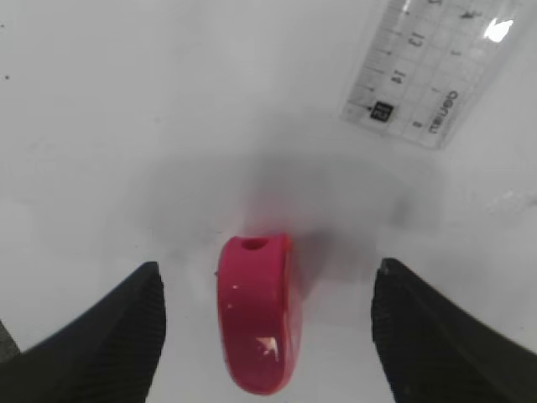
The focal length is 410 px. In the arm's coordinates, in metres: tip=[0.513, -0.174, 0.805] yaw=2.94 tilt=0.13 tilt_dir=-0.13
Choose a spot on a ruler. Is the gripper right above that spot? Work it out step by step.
Ruler: pixel (435, 48)
Where the gripper would land: (266, 272)
Offset right in the picture ~ 0.042 m
Offset up in the picture ~ 0.062 m
Picture right, in the arm's axes = (cos(yaw), sin(yaw)) = (cos(2.94), sin(2.94)) = (-0.980, 0.200)
Picture up, in the arm's axes = (-sin(yaw), cos(yaw)) = (-0.200, -0.980)
Move = offset right * picture right + offset up * picture up = 0.042 * (-0.980, 0.200) + 0.062 * (-0.200, -0.980) = (-0.054, -0.052) m
New position = tip + move = (0.513, -0.174) + (-0.054, -0.052) = (0.459, -0.226) m
Length of the move = sqrt((-0.054)**2 + (-0.052)**2) = 0.075 m
Lined up (within 0.02 m)? 0.075 >= 0.02, so no
